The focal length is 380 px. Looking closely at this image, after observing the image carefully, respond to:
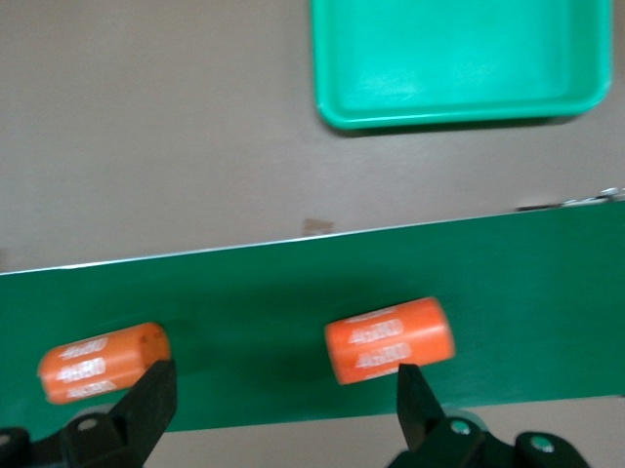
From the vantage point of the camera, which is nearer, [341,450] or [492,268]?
[492,268]

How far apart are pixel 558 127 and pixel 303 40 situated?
0.825 feet

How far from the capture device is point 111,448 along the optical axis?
9.6cm

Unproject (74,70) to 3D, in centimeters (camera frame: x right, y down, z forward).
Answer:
(-24.1, -16.6, 37.5)

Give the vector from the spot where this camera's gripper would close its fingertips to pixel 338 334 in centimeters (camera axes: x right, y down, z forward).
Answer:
(2.6, 0.5, 8.4)

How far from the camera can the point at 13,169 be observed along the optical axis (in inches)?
15.17

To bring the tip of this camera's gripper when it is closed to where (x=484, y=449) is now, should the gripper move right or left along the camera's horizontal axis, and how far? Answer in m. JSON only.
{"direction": "right", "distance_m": 0.056}

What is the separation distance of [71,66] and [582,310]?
0.51 m

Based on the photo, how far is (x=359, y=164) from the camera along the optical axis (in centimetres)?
36.1

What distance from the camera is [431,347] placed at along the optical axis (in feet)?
0.77

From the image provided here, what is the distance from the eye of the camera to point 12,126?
38.3cm

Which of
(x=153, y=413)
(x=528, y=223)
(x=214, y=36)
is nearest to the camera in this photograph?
(x=153, y=413)

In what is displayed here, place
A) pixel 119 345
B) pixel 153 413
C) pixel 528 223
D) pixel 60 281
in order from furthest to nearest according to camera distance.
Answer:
pixel 60 281 > pixel 528 223 > pixel 119 345 > pixel 153 413

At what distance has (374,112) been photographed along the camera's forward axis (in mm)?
344

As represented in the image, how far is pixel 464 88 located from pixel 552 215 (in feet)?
0.48

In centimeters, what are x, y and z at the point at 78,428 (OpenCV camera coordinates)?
(-6.5, 5.3, 10.3)

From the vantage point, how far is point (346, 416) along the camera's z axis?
0.30 metres

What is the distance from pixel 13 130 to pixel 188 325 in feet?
0.93

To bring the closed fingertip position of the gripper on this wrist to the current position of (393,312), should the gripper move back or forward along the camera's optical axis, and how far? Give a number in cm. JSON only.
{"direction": "forward", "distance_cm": 8.8}

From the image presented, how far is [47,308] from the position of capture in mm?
315

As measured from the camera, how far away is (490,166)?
1.157ft

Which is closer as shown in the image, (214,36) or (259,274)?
(259,274)

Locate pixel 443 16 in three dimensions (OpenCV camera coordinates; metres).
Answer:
(0.120, -0.205, 0.348)

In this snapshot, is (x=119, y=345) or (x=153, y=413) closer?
(x=153, y=413)

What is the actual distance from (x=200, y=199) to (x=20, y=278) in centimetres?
16.4

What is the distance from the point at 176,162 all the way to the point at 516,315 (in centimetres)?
33.3

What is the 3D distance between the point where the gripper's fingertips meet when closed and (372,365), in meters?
0.09
